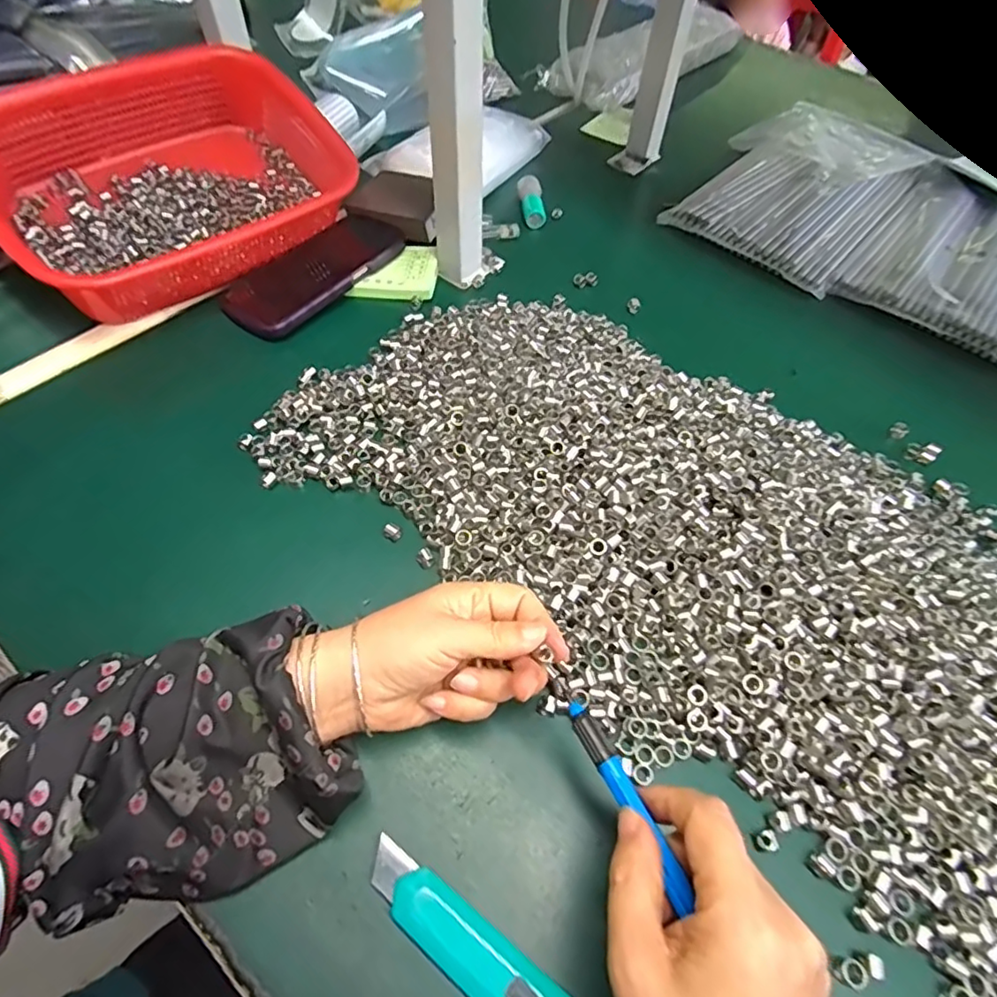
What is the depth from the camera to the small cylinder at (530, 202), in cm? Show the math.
Edges: (526, 175), (537, 230)
Actual size parallel to the image plane ≈ 5.9 cm
Size in pixels = √((537 − 526)² + (230 − 175)²) = 56 px
Focal length ≈ 580 px
Distance from the camera = focal length × actual size ÷ size in pixels = 580 × 5.9 ÷ 56 = 61.1 cm
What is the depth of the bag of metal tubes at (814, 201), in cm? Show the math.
Edges: (658, 222), (937, 157)
Actual size parallel to the image plane ≈ 32.1 cm
Size in pixels = √((937 − 658)² + (222 − 157)²) = 286 px
Distance from the camera = focal length × actual size ÷ size in pixels = 580 × 32.1 ÷ 286 = 65.1 cm
